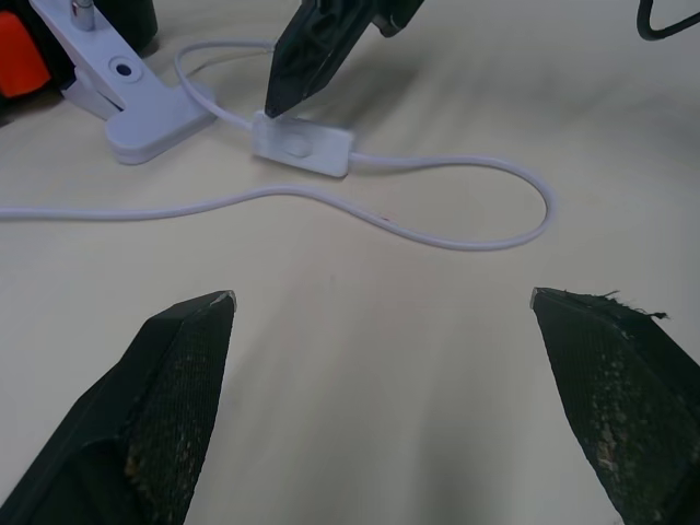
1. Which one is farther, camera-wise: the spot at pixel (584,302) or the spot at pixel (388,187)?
The spot at pixel (388,187)
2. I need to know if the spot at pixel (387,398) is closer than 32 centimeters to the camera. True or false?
True
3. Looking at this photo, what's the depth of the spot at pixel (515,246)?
Around 22.2 centimeters
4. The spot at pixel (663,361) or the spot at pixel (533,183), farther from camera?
The spot at pixel (533,183)
